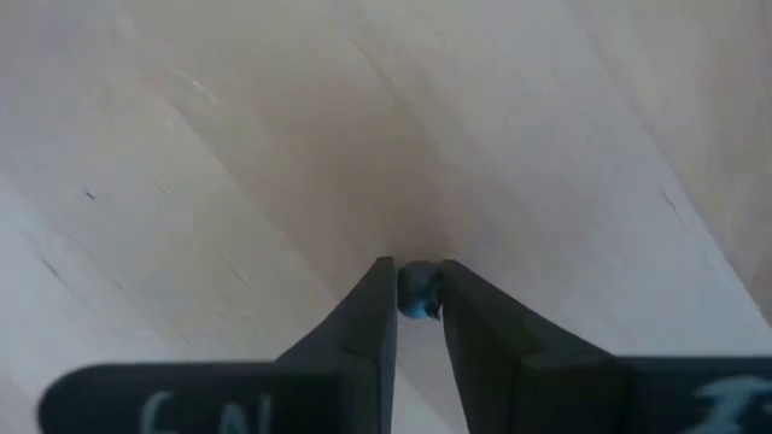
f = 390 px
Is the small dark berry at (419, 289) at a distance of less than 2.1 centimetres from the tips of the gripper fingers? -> yes
